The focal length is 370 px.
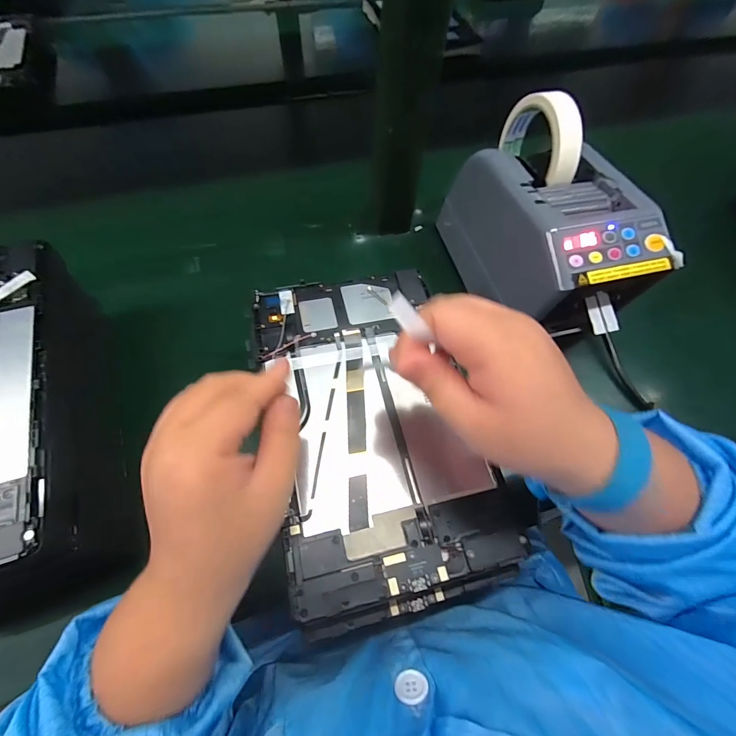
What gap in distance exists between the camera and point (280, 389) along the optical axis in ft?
0.678

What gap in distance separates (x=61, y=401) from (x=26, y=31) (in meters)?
0.812

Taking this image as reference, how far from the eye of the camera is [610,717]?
0.548ft

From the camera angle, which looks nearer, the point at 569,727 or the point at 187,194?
the point at 569,727

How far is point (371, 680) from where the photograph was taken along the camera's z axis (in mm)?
214

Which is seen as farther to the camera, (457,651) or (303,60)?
(303,60)

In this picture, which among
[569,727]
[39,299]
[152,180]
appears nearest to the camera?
[569,727]

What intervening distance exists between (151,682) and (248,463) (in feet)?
0.366

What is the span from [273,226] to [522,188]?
0.284 meters

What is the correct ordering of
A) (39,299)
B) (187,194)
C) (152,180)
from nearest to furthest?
(39,299) → (187,194) → (152,180)

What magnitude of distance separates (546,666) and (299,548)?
149 millimetres

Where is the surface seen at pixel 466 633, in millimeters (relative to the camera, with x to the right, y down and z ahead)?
(66, 177, 240)

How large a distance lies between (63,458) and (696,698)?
0.366m

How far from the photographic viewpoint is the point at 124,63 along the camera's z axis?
1069mm

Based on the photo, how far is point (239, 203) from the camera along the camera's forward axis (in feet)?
1.530

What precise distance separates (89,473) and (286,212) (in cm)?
35.5

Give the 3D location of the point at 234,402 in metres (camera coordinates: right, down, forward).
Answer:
(-0.065, 0.017, 0.180)

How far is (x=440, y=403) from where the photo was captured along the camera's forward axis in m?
0.177

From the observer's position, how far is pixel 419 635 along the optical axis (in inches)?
10.11

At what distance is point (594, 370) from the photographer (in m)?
0.396

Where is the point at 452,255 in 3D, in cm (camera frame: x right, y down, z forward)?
(9.9, -13.1, 43.2)

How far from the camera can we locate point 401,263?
425mm
